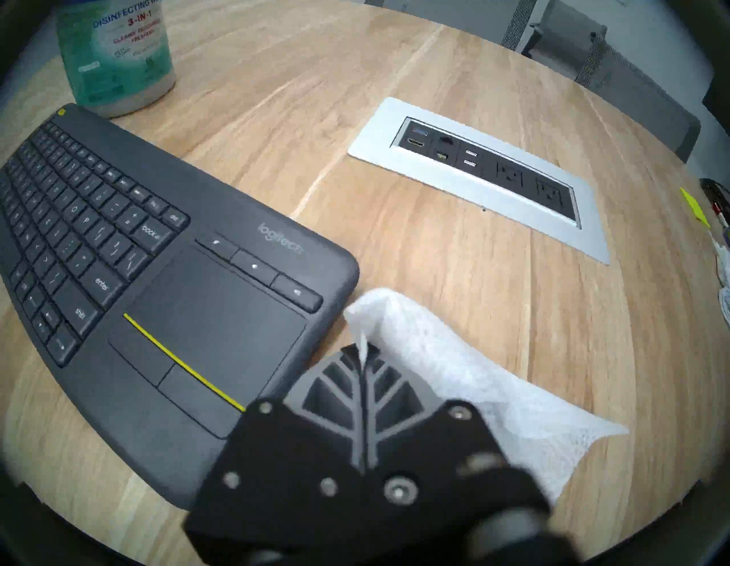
1. please estimate depth for the spot at pixel (332, 503)
4.5 centimeters
2. How far from the camera would you say the spot at pixel (424, 121) is?
26.9 centimeters
3. Please tell me the depth of the dark-grey keyboard at (158, 277) as seen from the camera.
12.7 centimeters
